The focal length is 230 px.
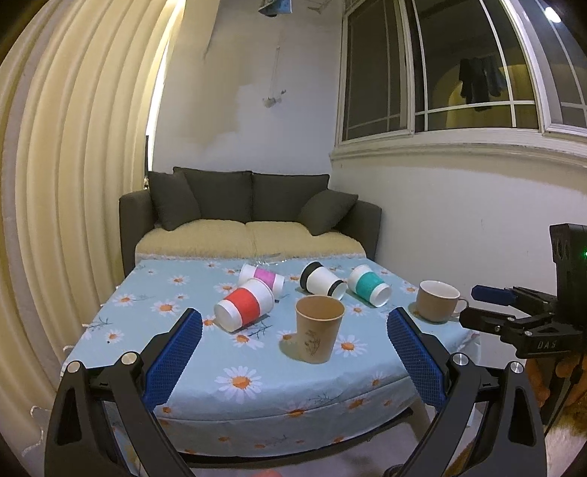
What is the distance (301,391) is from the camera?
0.26 metres

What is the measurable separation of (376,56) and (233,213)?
146.4 centimetres

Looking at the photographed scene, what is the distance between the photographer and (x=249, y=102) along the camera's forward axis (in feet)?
4.98

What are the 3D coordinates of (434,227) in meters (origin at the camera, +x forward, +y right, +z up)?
(0.863, 0.605, 0.052)

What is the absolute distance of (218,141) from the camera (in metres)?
1.54

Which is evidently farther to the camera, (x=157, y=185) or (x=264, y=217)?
(x=264, y=217)

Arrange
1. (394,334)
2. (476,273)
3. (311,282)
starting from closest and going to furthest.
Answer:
(394,334) < (311,282) < (476,273)

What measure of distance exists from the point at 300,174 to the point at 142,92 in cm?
140.4

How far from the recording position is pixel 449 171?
769 mm

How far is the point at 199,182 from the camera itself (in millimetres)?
1376

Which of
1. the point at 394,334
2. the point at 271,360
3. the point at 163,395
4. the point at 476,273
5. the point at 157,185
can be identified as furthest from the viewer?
the point at 157,185

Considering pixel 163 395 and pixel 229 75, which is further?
pixel 229 75

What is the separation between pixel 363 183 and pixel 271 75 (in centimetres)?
112.3

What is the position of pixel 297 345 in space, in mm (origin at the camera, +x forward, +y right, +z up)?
(349, 6, -174)

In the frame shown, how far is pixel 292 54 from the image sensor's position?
146.9cm

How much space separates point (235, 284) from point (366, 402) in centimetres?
39.9

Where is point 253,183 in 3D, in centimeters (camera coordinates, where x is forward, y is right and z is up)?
(154.1, -27.5, 37.9)

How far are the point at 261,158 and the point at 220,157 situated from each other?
11.92 inches

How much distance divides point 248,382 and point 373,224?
3.617ft

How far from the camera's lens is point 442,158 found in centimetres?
79.2

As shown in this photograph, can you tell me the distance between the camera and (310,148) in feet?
5.67

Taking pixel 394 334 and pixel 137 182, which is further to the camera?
pixel 137 182

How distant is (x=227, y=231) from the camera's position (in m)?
1.18
